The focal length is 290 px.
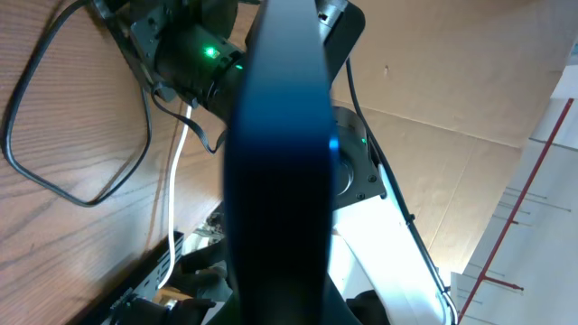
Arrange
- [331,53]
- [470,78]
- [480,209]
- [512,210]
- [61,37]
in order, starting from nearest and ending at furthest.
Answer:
[331,53] < [61,37] < [470,78] < [480,209] < [512,210]

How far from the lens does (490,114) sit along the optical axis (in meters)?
0.76

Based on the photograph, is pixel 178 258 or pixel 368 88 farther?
pixel 368 88

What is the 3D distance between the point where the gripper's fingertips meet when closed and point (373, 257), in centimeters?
18.4

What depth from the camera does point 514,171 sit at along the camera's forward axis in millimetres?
788

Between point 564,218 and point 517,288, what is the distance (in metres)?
0.87

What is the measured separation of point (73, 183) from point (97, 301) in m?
0.20

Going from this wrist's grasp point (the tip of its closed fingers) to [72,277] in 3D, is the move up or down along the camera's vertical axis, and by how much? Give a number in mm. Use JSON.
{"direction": "down", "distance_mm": 102}

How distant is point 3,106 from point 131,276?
34.1 cm

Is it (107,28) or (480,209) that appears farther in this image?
(480,209)

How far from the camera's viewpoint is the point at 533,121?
747 millimetres

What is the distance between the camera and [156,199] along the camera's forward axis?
1.632ft

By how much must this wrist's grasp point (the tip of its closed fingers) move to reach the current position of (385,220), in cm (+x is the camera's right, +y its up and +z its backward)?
(8.0, -1.5, -15.1)

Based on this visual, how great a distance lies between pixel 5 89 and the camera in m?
0.22

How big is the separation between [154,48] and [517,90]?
2.821ft

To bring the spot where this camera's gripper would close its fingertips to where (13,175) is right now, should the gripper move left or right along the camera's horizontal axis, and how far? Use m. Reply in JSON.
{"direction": "left", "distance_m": 0.228}

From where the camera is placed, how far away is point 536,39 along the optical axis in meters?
0.70

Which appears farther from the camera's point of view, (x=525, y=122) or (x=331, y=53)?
(x=525, y=122)

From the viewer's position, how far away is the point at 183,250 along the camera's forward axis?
688 millimetres

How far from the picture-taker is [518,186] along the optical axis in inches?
110.47

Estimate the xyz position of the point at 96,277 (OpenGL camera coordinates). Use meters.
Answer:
(-0.260, -0.153, -0.387)

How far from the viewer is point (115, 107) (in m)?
0.34

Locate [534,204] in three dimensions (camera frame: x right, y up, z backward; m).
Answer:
(2.346, -0.401, -2.802)

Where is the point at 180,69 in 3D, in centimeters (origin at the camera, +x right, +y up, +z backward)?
(-7.9, 6.7, -20.9)

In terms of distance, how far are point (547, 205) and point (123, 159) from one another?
3615mm

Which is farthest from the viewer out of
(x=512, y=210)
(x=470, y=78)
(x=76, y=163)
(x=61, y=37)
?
(x=512, y=210)

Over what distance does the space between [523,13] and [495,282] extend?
10.835ft
